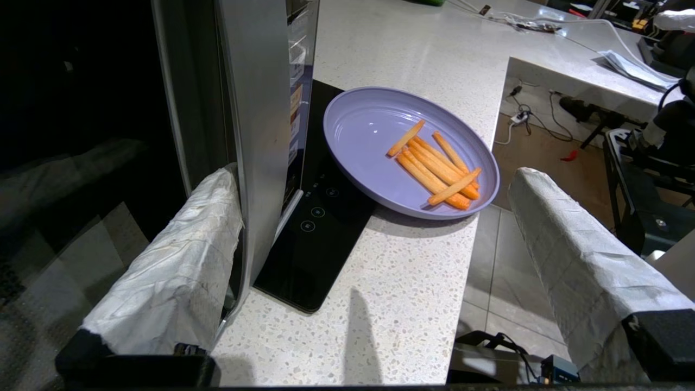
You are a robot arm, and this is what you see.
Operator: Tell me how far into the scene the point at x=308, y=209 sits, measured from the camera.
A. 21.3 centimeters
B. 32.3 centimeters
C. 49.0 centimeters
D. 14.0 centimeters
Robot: B. 32.3 centimeters
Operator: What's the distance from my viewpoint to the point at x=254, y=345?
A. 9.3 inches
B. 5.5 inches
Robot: A. 9.3 inches
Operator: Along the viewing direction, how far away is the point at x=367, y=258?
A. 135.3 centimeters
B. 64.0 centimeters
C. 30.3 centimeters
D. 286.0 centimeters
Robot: C. 30.3 centimeters
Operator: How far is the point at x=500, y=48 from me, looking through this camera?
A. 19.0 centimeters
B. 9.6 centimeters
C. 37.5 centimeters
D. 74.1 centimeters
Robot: D. 74.1 centimeters
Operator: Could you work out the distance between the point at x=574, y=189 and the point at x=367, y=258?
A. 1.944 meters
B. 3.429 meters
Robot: A. 1.944 meters
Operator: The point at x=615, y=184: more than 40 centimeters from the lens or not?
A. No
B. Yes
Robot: B. Yes
